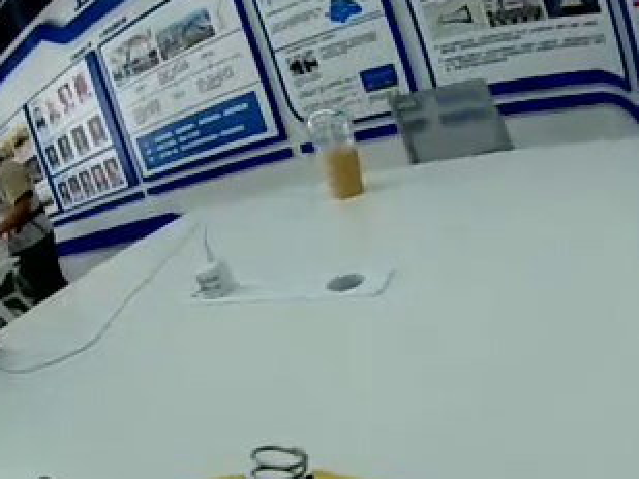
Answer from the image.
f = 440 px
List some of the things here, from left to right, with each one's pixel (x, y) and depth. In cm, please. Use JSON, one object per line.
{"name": "white power adapter", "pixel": [216, 279], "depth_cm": 52.3}
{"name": "plastic cup", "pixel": [333, 141], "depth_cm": 79.4}
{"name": "gray chair", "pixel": [462, 118], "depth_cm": 153.0}

